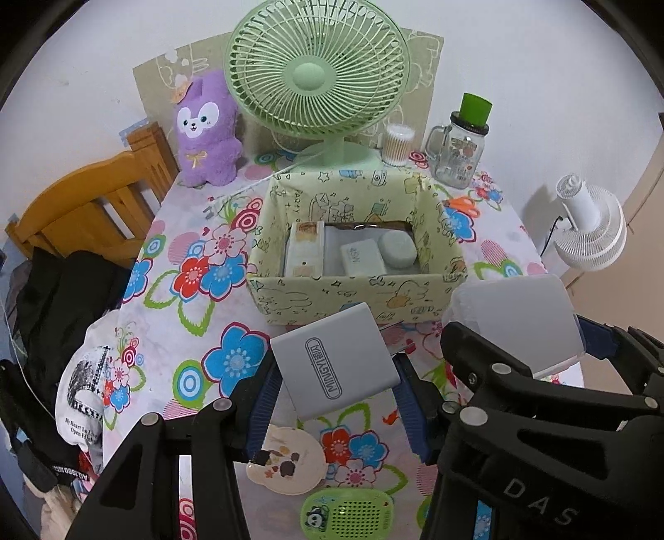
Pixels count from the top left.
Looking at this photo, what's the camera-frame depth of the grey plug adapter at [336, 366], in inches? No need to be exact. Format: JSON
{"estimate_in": 4}

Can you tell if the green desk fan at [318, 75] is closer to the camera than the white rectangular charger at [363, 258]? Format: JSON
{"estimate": true}

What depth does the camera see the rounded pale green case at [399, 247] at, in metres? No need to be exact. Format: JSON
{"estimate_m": 0.31}

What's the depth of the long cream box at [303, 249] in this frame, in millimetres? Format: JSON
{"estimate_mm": 306}

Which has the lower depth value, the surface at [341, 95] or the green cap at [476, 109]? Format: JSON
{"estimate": "surface at [341, 95]"}

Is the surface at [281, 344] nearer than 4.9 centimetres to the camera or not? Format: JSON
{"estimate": false}

